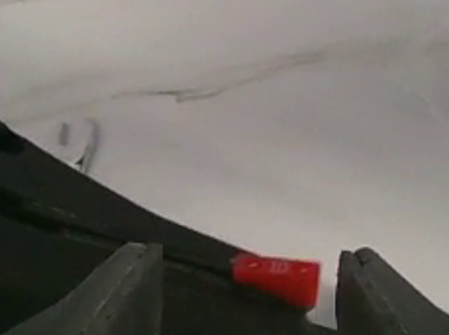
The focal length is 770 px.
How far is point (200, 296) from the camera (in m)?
0.169
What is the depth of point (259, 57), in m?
0.426
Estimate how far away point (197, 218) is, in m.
0.410
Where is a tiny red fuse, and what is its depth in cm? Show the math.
Pixel: (289, 281)
Opposite edges: (234, 277), (318, 286)
Size in pixels = sqrt((318 - 234)^2 + (286 - 277)^2) = 84 px
Real size: about 1.9 cm
Distance = focal length * real size / size in pixels = 770 * 1.9 / 84 = 17.4 cm
